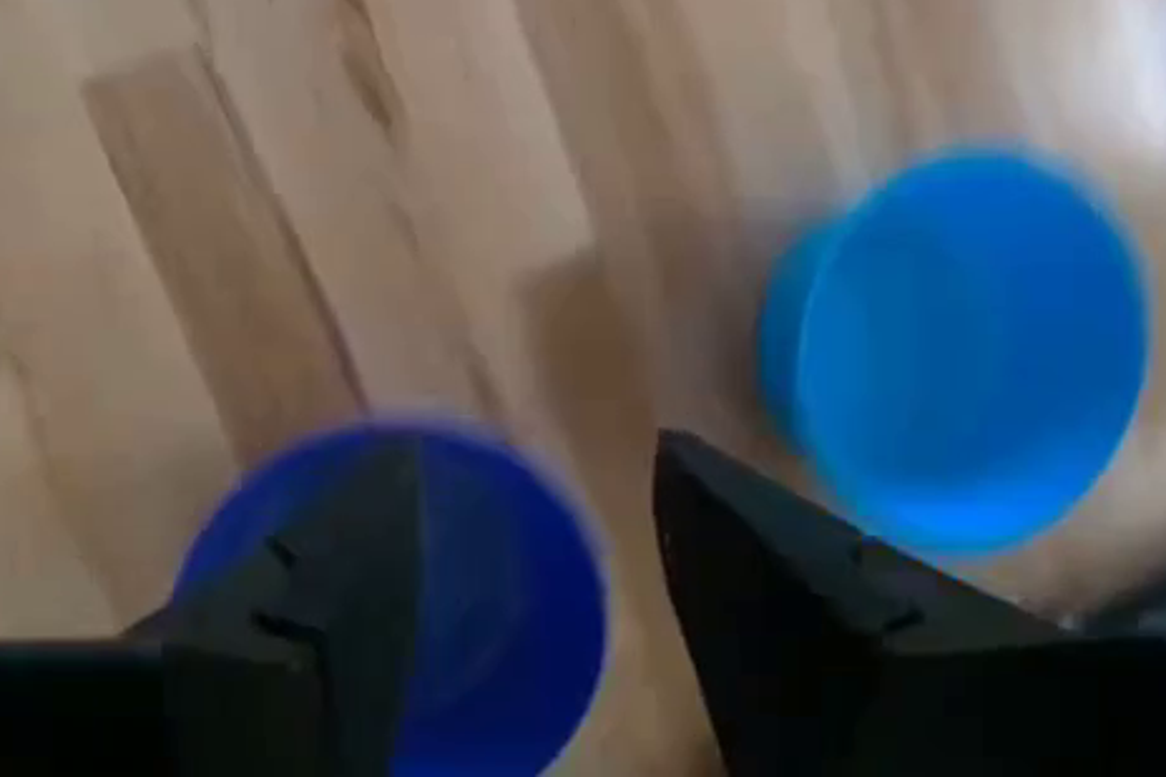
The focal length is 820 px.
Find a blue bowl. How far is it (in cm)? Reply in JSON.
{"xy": [953, 323], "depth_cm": 27.6}
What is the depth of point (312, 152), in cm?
24.7
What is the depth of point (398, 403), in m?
0.26
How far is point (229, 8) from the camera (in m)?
0.24
